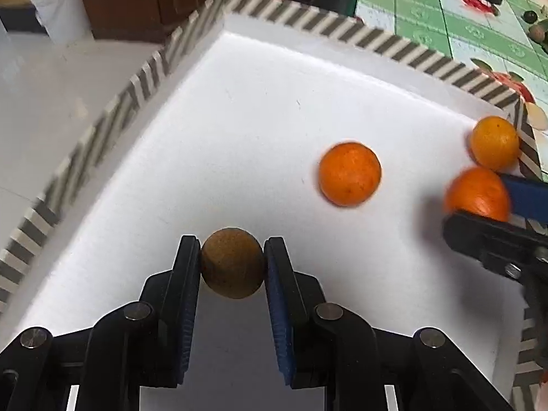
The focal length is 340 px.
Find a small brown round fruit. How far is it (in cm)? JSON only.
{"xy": [232, 262], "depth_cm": 10.9}
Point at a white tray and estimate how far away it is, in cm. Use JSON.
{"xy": [262, 93], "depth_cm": 20.3}
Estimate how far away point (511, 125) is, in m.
0.156
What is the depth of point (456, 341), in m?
0.120
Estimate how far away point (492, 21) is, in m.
0.297
